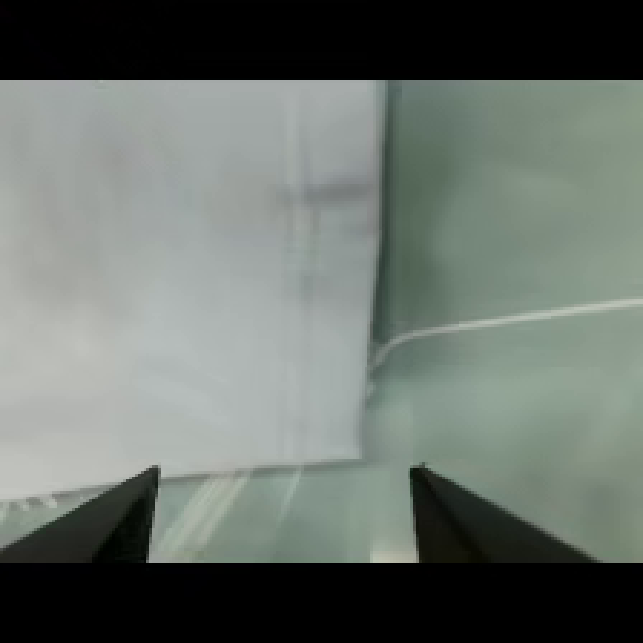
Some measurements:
- Checking: how far is the spot at (443, 162) from my camera right now? Reply in plain English.
- The depth of the spot at (443, 162) is 6.3 in.
- Does the spot at (624, 265) lie farther from the camera than the spot at (512, 386)? Reply YES or NO.
- NO
- What depth would a depth sensor at the camera report for the spot at (457, 383)? Reply in plain English.
- The spot at (457, 383) has a depth from the camera of 7.6 in.
- What distance separates the spot at (561, 208) from the camera? Reply in plain English.
- The scene depth at the spot at (561, 208) is 6.1 in.
- Where along the depth axis is the spot at (21, 541), counting from the camera? Reply in plain English.
- The depth of the spot at (21, 541) is 5.5 in.
- From the camera, how far is the spot at (587, 279)? Reply in plain English.
- The camera is separated from the spot at (587, 279) by 6.4 in.
- The spot at (587, 279) to the spot at (21, 541), how far? Reply in plain English.
- From the spot at (587, 279) to the spot at (21, 541) it is 5.7 in.
